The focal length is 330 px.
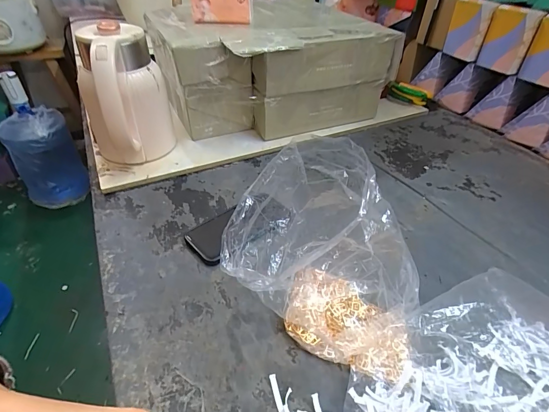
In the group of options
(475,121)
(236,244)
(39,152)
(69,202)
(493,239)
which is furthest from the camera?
(69,202)

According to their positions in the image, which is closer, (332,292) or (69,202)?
(332,292)

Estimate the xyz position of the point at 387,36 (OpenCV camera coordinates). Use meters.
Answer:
(0.234, -0.349, 0.673)

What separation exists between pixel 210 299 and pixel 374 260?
242 mm

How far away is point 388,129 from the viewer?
2.560 feet

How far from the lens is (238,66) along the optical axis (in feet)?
2.064

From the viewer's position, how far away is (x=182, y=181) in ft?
2.055

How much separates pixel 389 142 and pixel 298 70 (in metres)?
0.271

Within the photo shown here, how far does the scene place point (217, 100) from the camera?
2.213 ft

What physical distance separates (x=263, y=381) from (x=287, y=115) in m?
0.520

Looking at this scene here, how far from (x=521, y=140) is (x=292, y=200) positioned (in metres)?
0.667

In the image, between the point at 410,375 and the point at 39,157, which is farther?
the point at 39,157

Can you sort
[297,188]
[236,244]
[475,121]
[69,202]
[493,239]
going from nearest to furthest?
[236,244]
[297,188]
[493,239]
[475,121]
[69,202]

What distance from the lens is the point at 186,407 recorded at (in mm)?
335

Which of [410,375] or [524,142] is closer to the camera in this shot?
[410,375]

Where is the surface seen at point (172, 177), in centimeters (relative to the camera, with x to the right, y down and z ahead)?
(-19.6, -5.5, 62.7)

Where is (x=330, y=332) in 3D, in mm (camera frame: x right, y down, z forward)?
(67, 150, 387)

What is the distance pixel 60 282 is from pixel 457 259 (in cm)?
138.8

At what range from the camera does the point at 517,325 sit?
1.320 feet

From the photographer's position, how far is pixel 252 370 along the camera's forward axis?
365mm

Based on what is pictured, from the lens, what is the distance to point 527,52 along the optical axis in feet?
2.208

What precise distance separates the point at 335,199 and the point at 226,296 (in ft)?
0.670

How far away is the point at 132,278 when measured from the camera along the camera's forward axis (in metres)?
0.456
